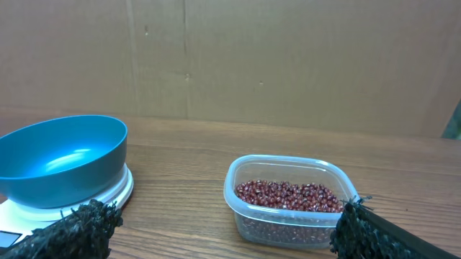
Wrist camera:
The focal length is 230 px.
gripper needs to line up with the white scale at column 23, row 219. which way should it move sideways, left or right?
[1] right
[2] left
2

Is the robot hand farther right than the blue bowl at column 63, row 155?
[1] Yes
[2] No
1

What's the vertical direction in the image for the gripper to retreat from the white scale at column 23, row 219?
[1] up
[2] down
1

